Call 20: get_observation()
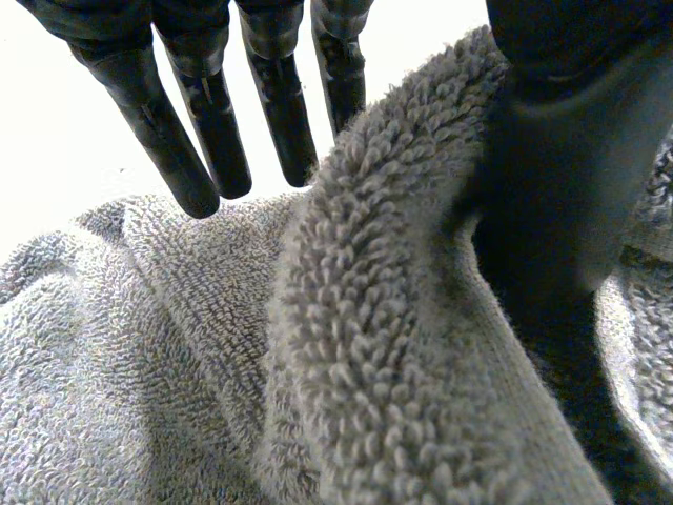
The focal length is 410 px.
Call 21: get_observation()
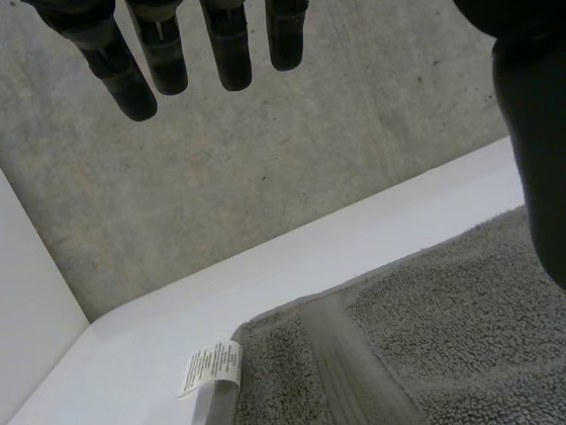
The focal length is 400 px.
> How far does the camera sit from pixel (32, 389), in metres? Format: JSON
{"answer_m": 0.467}
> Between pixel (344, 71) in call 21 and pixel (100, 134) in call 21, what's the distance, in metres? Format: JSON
{"answer_m": 0.398}
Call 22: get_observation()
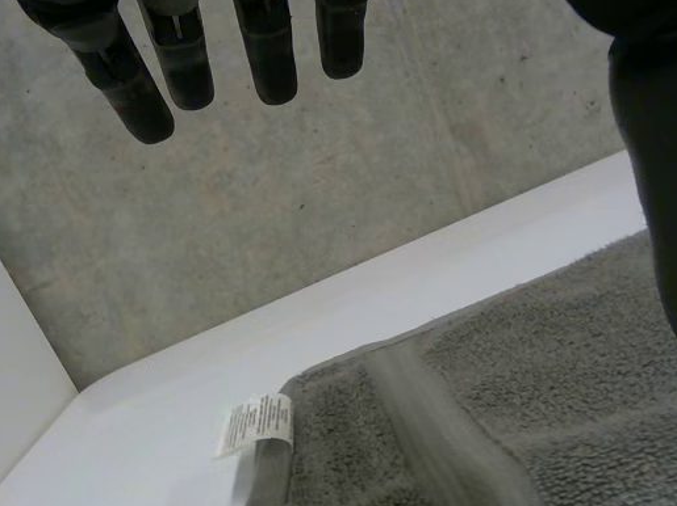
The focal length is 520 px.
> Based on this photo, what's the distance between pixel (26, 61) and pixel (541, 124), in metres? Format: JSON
{"answer_m": 0.641}
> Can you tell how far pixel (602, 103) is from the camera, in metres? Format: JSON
{"answer_m": 0.702}
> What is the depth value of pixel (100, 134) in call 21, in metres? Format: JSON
{"answer_m": 0.623}
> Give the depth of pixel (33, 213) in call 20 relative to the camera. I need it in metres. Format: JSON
{"answer_m": 0.580}
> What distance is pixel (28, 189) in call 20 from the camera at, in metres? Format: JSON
{"answer_m": 0.571}
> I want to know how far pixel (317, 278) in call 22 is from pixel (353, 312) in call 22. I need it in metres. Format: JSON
{"answer_m": 0.189}
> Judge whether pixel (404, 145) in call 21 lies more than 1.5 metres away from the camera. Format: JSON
{"answer": false}
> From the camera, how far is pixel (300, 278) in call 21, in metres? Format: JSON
{"answer_m": 0.447}
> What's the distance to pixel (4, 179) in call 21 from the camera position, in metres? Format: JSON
{"answer_m": 0.606}
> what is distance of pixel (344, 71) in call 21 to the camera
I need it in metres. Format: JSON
{"answer_m": 0.649}
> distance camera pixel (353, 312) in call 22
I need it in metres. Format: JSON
{"answer_m": 0.506}
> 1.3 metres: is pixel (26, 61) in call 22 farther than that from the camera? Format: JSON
{"answer": false}
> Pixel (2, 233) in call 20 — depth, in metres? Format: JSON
{"answer_m": 0.573}
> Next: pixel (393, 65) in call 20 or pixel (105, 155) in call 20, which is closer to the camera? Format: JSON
{"answer": "pixel (105, 155) in call 20"}
